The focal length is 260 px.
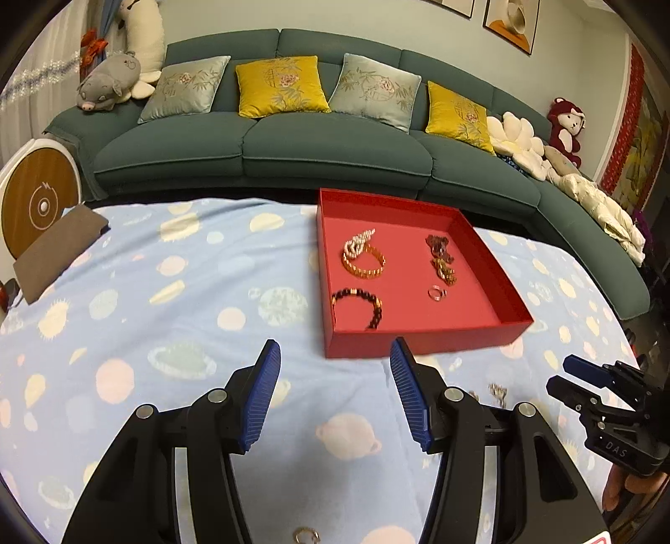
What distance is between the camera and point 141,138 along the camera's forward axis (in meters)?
0.69

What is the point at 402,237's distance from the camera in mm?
389

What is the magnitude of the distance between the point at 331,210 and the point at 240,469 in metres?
0.35

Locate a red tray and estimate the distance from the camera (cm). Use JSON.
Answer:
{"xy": [427, 335], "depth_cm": 21.5}

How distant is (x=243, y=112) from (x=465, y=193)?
101.6cm

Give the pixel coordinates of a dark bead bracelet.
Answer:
(358,305)

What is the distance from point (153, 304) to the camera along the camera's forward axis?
0.23 metres

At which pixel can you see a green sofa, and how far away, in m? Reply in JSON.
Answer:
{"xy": [293, 142], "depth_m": 0.786}

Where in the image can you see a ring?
[436,292]

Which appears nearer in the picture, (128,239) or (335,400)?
(335,400)

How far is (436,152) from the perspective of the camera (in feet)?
3.02

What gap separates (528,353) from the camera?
0.26 m

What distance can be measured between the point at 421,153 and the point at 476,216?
1.640 feet

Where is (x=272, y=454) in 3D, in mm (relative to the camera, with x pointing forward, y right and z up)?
(163, -49, -133)

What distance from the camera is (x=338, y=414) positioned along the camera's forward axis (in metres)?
0.20

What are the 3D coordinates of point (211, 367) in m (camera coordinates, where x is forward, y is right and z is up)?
(0.204, -0.111, -0.077)

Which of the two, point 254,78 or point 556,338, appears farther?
point 254,78

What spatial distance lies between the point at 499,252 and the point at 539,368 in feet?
0.80

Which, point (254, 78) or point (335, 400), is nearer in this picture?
point (335, 400)

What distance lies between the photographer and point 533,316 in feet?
1.03

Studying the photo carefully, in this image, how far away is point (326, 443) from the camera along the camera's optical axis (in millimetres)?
177
